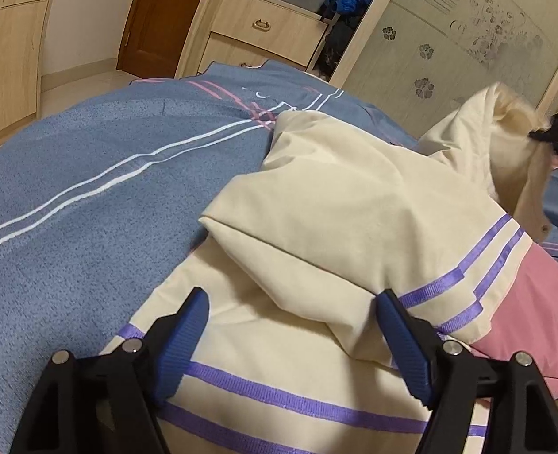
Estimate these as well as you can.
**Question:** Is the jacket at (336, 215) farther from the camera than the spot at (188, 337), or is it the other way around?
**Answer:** jacket at (336, 215)

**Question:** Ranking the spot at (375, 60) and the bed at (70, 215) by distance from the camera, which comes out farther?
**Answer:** spot at (375, 60)

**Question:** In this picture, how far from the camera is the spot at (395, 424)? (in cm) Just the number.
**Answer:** 8.7

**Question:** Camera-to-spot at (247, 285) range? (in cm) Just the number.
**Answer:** 12.8

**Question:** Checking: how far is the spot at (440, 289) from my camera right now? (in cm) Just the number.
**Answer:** 10.0

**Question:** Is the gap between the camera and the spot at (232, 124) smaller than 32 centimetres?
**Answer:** Yep.

